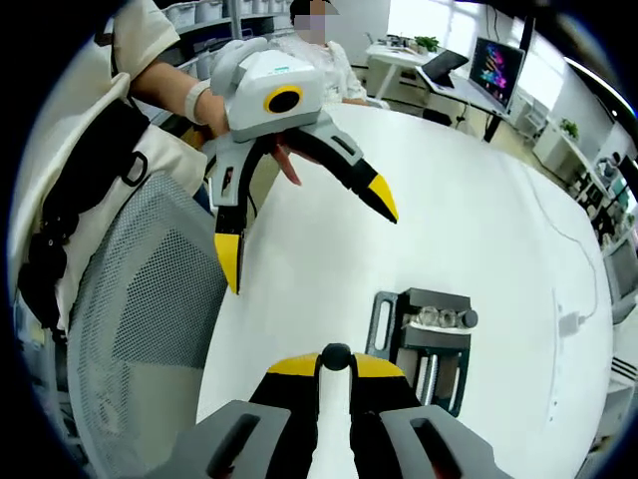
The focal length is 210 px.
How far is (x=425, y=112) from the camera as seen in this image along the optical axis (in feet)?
5.390

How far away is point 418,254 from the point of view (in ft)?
0.890

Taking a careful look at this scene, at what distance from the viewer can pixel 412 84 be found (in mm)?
2500

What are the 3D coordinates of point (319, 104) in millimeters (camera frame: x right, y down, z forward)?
(-8, -117, 135)

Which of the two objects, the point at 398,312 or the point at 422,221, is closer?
the point at 398,312

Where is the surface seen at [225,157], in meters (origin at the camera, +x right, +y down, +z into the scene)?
(-0.087, -0.080, 0.147)

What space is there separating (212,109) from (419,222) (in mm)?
309

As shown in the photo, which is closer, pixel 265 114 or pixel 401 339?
pixel 265 114

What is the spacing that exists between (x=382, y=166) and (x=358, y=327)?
0.913 feet

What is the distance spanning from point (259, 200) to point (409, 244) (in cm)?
118.7

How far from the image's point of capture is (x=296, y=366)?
8.5cm

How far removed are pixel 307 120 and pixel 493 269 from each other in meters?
0.330

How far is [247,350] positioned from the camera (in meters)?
0.214

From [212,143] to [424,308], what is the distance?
1.830 m

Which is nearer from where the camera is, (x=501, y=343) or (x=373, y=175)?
(x=373, y=175)

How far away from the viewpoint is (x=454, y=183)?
1.118 feet

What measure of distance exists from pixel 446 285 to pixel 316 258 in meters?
0.177

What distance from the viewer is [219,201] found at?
0.146m

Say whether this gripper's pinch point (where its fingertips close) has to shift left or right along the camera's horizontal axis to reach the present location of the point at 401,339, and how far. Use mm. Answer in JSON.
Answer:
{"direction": "right", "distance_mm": 67}

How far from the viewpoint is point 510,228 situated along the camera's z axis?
300mm

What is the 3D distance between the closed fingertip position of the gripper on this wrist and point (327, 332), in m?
0.105

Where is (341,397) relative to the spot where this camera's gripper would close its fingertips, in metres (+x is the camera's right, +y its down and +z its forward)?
(0.008, 0.095, 0.068)

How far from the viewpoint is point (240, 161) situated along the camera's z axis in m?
0.149

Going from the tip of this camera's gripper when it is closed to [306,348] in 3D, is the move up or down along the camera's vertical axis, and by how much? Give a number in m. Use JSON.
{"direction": "down", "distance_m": 0.044}

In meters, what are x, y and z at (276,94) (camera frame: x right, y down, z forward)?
(-0.034, -0.102, 0.104)

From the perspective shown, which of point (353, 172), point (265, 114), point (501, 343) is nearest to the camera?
point (265, 114)

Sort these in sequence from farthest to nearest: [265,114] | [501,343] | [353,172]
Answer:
[501,343], [353,172], [265,114]
